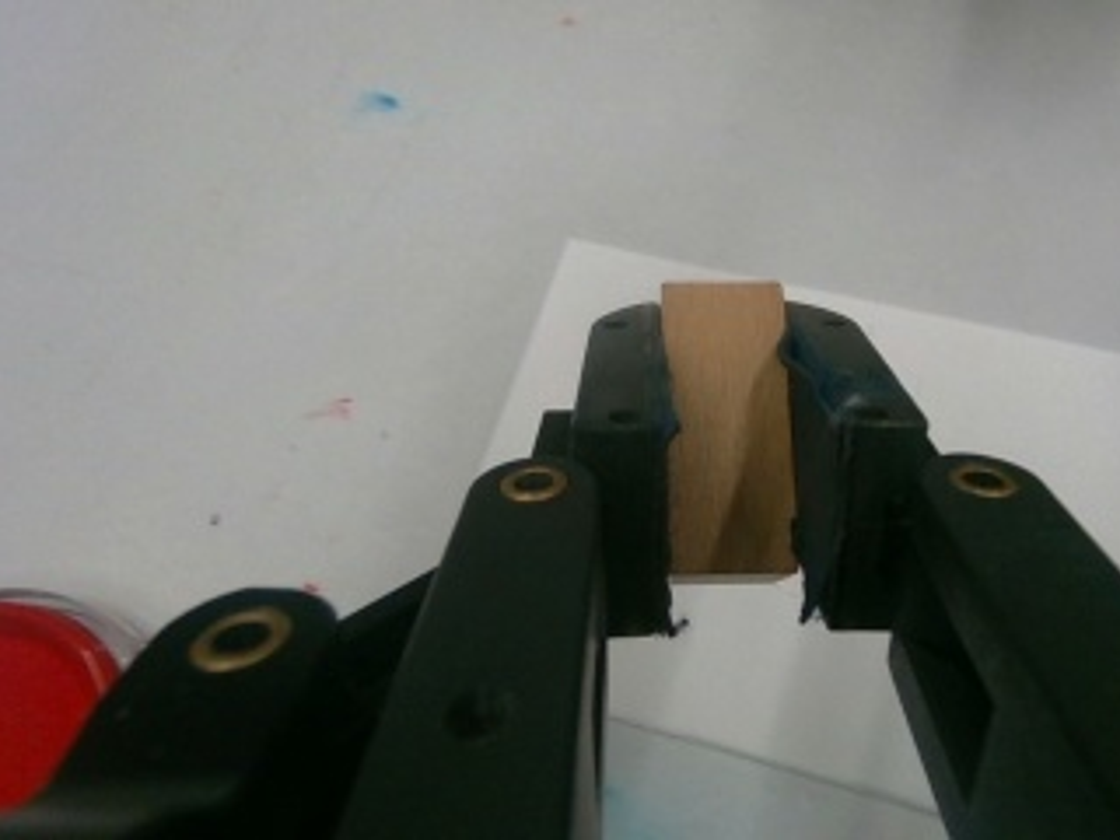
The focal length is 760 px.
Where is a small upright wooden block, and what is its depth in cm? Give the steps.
Position in the image: (726, 435)
Edges: (724, 283), (734, 577)
Size in pixels = sqrt((734 - 724)^2 + (577 - 283)^2) = 294 px
Real size ≈ 4.0 cm
Depth = focal length * real size / size in pixels = 760 * 4.0 / 294 = 10.3 cm
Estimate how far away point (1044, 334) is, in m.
0.177
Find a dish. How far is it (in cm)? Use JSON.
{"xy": [8, 687], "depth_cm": 15.0}
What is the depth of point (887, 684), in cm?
15.2
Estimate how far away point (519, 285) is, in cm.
19.1
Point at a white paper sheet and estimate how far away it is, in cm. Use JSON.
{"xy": [992, 435], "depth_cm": 16.9}
